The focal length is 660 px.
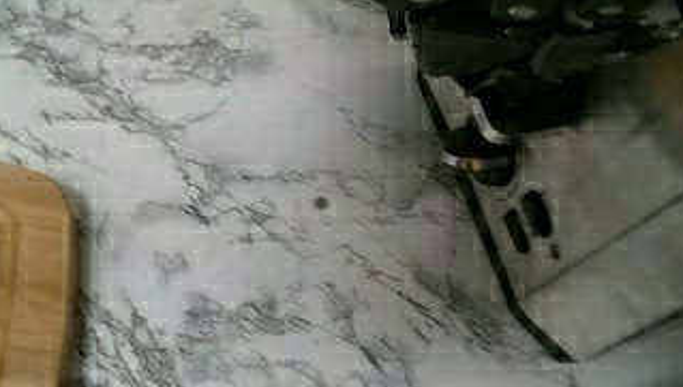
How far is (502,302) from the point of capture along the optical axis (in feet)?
0.895

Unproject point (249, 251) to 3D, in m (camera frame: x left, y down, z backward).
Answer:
(0.036, 0.023, -0.261)

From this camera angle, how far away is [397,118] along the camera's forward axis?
30.1cm

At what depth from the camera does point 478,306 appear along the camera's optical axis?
0.885 ft

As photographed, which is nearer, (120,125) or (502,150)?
(502,150)

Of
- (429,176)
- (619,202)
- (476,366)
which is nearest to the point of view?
(619,202)

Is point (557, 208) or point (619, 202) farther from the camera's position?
point (557, 208)

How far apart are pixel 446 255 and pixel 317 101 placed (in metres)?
0.089

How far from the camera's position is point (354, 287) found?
0.263 meters

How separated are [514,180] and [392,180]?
0.069 m

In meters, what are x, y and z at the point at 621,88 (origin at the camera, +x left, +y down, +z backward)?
(-0.076, -0.028, -0.176)

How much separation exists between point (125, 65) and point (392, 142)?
11.9 cm

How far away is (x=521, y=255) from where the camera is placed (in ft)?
0.767

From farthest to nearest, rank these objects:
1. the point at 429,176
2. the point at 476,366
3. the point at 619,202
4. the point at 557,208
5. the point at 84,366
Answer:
the point at 429,176, the point at 476,366, the point at 84,366, the point at 557,208, the point at 619,202

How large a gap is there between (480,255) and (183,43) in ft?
0.523

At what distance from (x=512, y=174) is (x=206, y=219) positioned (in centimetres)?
11.9

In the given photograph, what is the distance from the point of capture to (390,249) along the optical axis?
0.896ft

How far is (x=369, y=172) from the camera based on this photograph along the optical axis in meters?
0.287

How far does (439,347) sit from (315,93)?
0.407 ft

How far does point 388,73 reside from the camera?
31.1 cm

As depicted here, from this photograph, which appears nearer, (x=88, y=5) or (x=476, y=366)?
(x=476, y=366)

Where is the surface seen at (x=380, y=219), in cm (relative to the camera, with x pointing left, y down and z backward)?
(-1.6, 1.1, -27.8)

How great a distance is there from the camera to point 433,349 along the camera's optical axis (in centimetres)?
25.8
